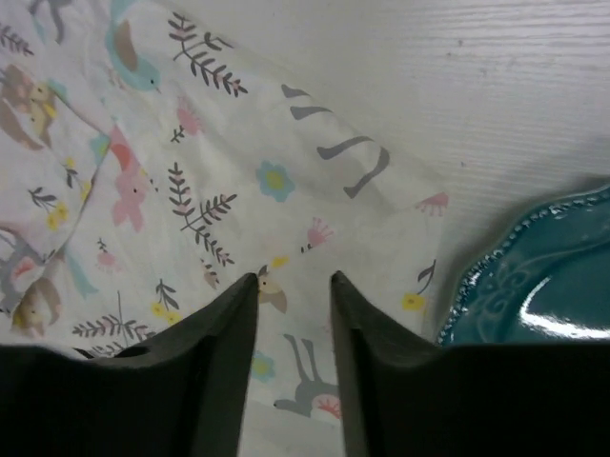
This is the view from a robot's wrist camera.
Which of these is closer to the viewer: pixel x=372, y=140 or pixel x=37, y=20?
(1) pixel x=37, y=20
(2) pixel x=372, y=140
(2) pixel x=372, y=140

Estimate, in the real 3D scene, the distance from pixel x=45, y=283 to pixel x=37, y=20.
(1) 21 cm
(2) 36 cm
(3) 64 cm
(1) 21 cm

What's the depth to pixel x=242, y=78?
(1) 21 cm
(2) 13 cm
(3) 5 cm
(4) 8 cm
(1) 21 cm

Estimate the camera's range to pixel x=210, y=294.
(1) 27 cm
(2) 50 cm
(1) 27 cm

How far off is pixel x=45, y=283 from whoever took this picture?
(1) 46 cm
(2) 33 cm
(2) 33 cm

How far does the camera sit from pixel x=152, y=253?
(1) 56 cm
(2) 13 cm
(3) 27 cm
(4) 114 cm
(3) 27 cm

